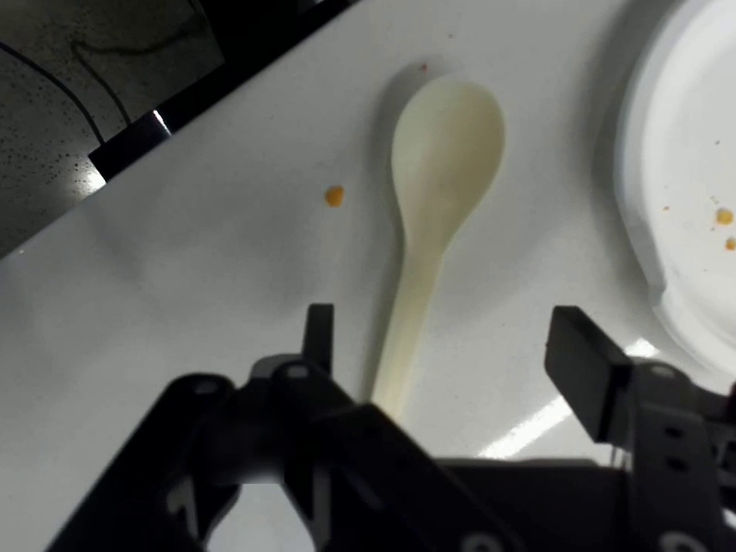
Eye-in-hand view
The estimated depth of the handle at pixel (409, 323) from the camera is 18.4 centimetres.
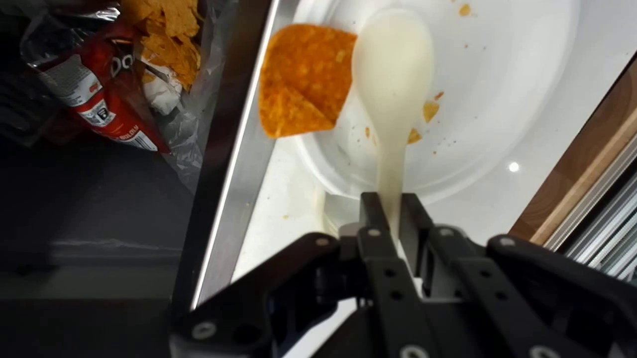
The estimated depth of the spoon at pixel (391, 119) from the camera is 16.8 centimetres.
